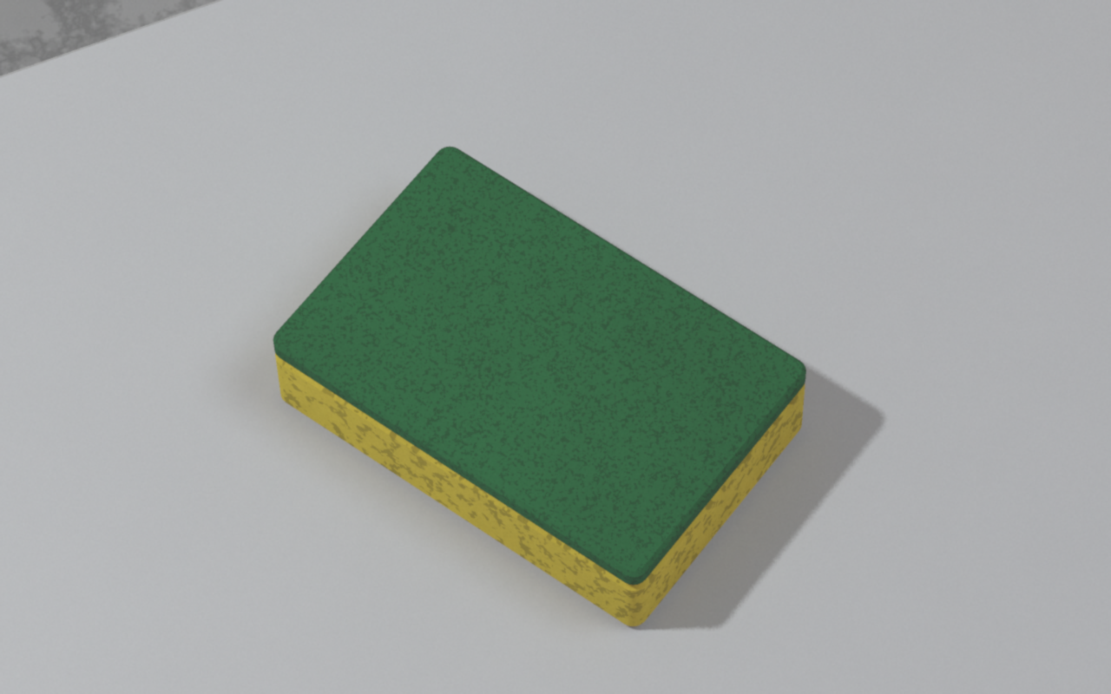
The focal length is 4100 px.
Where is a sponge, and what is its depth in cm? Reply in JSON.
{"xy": [541, 383], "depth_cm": 99.0}
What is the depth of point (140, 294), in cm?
103.8
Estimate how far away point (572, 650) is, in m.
0.986
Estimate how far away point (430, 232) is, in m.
1.013
